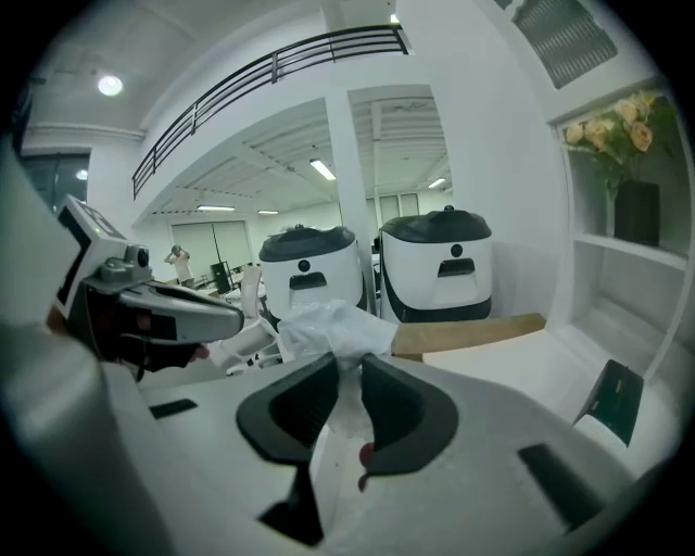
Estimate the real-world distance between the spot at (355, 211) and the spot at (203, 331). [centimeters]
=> ~138.1 centimeters
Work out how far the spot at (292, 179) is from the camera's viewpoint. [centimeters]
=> I'd estimate 365.5 centimeters.
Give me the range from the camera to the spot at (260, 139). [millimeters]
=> It's 1811 millimeters away.
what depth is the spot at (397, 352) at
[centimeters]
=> Somewhere near 45.2 centimeters.
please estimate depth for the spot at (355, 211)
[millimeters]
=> It's about 1344 millimeters away.
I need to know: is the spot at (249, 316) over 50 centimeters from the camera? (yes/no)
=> Yes
